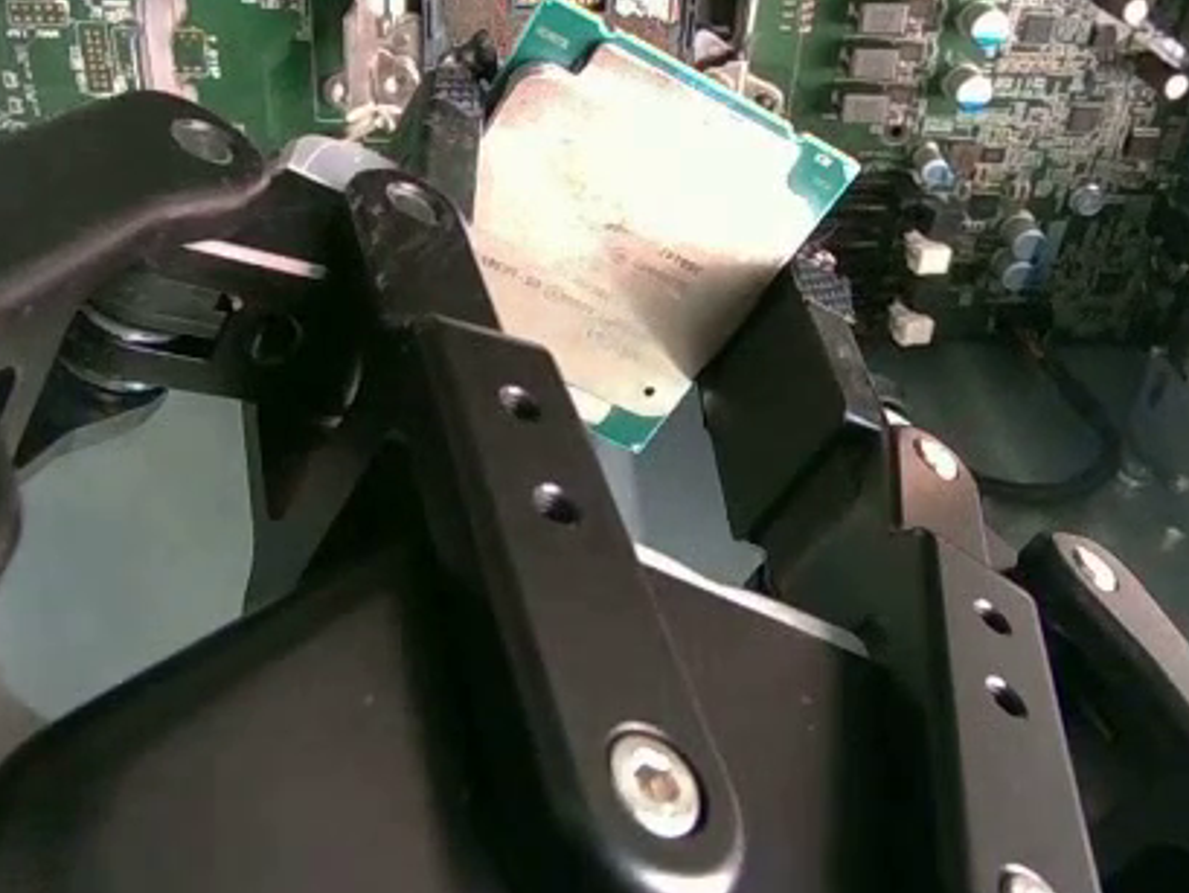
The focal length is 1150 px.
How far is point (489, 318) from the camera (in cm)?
10.4
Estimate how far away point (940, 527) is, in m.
0.110
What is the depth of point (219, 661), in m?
0.068
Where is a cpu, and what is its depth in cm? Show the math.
Pixel: (643, 248)
Opposite edges: (481, 140), (749, 310)
Size in pixels = √((749 − 481)² + (310 − 140)²) = 317 px
True size ≈ 4.0 cm
Depth = focal length × true size ÷ size in pixels = 1150 × 4.0 ÷ 317 = 14.5 cm
